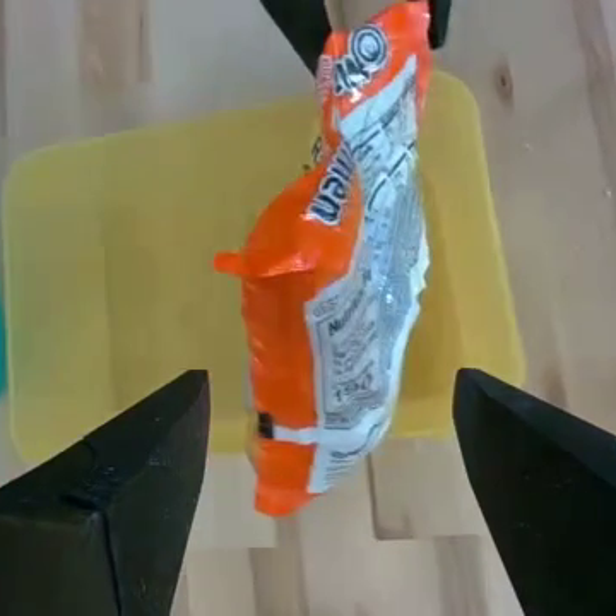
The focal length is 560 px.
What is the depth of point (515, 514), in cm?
8.9
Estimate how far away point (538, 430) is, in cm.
8.4
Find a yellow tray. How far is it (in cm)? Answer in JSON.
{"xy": [137, 199], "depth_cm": 28.5}
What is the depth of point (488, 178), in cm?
25.3
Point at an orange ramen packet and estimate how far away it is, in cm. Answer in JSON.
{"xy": [332, 214], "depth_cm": 12.1}
